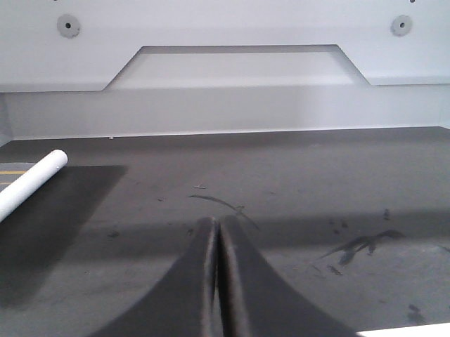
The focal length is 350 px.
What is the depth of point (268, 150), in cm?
83.9
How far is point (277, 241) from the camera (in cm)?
46.1
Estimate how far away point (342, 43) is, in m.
0.94
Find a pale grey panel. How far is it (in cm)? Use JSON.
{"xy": [211, 24], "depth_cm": 88.9}
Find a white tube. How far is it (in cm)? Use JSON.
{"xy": [31, 178], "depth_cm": 59.4}
